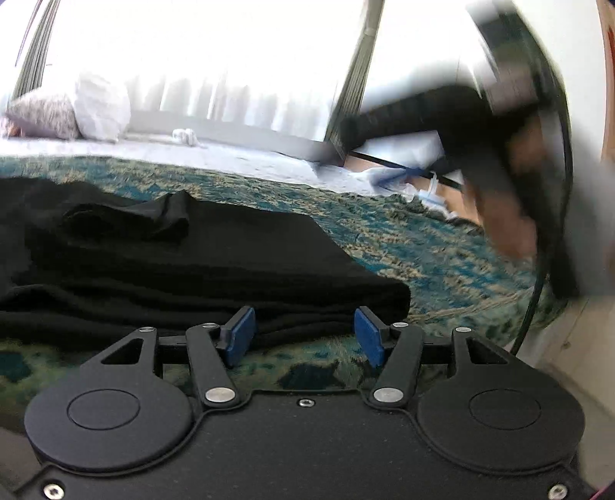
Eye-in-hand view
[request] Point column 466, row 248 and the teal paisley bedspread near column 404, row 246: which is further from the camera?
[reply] point column 466, row 248
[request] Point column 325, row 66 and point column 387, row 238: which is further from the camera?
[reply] point column 325, row 66
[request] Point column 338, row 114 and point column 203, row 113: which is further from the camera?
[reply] point column 338, row 114
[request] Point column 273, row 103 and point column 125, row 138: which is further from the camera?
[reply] point column 273, row 103
